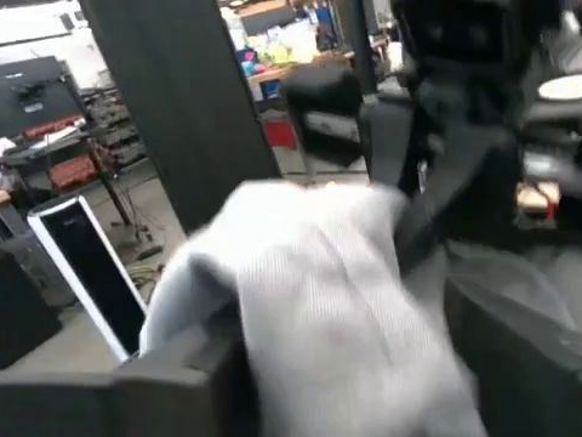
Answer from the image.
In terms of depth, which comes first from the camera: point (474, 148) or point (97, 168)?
point (474, 148)
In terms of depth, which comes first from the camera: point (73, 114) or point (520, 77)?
point (520, 77)
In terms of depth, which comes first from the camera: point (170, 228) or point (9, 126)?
point (9, 126)
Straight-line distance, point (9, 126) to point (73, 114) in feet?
around 1.3 ft
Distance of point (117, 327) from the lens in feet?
around 4.8 ft
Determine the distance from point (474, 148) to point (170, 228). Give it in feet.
around 11.4 ft
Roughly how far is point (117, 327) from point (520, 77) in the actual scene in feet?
around 5.0 ft
